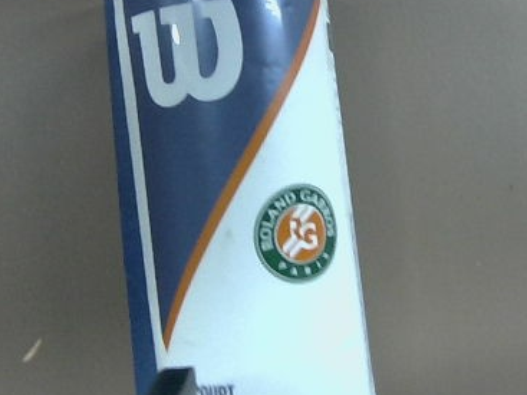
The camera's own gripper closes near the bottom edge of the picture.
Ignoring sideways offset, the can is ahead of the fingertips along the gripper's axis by 45 mm.
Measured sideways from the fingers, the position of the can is 42 mm left.
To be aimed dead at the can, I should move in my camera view up.
